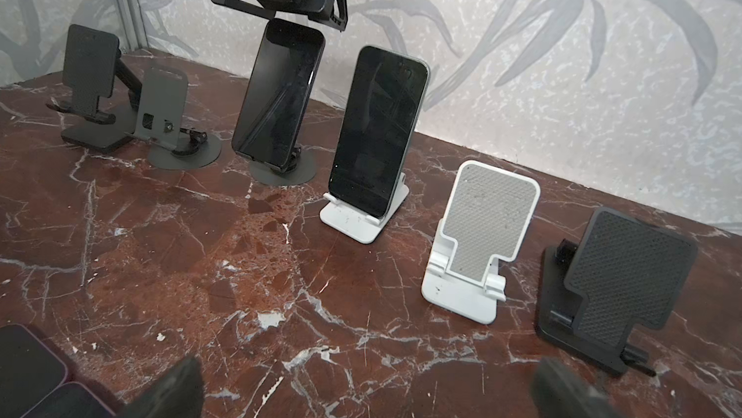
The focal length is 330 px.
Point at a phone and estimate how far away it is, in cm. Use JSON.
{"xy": [279, 93], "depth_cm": 36.7}
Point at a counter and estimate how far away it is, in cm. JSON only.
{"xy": [160, 243], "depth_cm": 31.3}
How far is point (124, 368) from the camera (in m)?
0.228
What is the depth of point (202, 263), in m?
0.301
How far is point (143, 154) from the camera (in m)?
0.410
